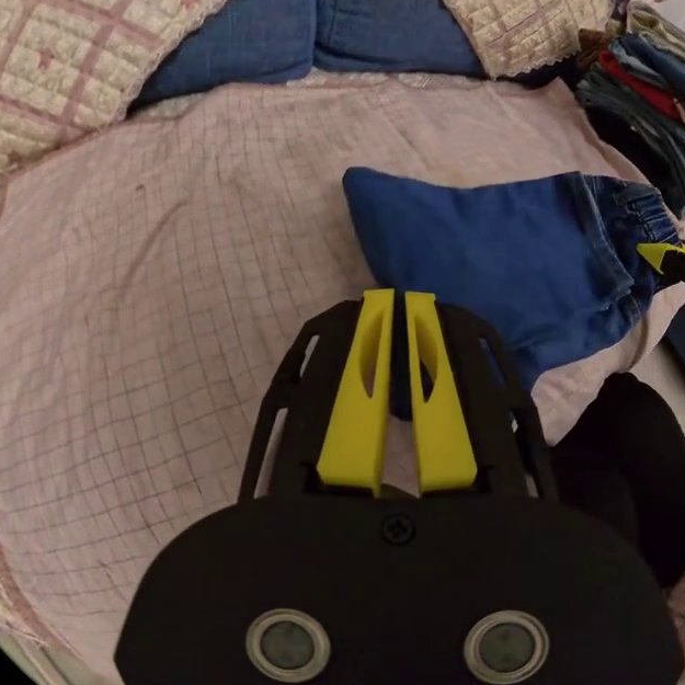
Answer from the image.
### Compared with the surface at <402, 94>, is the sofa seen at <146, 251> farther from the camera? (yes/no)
No

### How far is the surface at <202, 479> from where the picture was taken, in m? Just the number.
0.224

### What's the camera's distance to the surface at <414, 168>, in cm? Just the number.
36.5

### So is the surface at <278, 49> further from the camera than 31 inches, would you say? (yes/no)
No

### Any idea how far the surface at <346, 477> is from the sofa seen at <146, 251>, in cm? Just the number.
31.9

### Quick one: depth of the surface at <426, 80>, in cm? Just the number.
49.6

